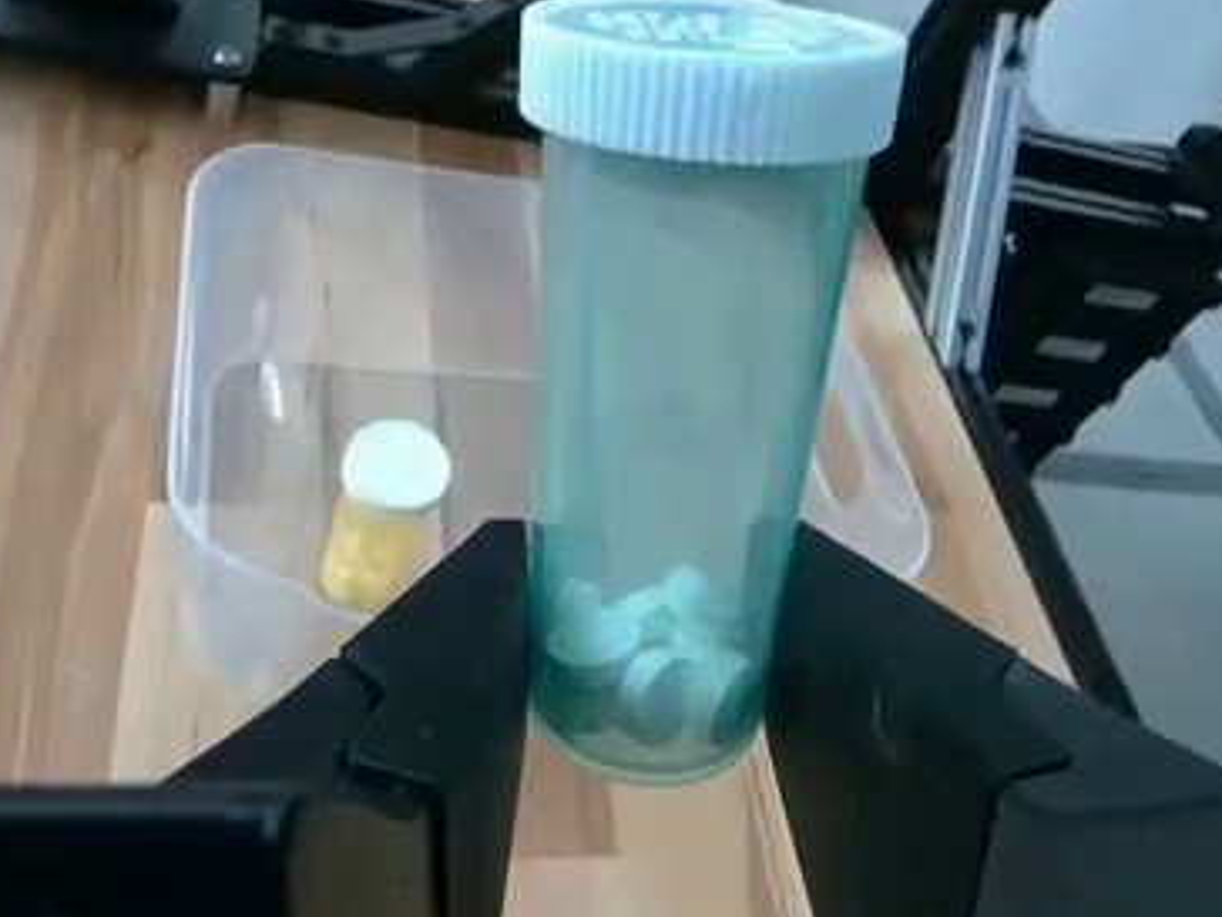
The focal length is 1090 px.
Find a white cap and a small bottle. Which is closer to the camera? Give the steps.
White cap: pixel (663, 75), depth ≈ 6.9 cm
Small bottle: pixel (394, 471), depth ≈ 26.3 cm
Depths: 6.9 < 26.3
Closer to the camera: white cap
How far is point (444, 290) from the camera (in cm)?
39.7
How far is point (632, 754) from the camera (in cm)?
9.2
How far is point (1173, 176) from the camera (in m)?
0.602
